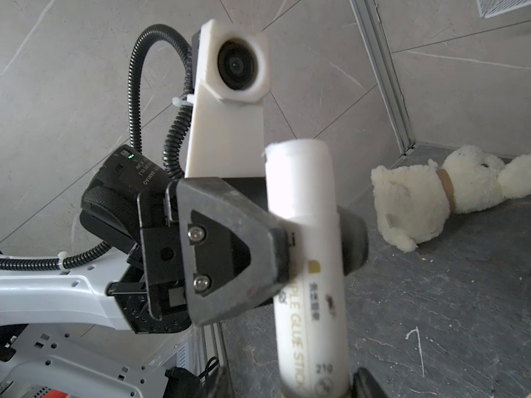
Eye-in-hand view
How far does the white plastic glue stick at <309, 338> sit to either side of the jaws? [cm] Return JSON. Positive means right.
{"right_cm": 0.7}
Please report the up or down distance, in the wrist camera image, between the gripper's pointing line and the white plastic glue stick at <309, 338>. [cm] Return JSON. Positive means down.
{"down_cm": -2.5}
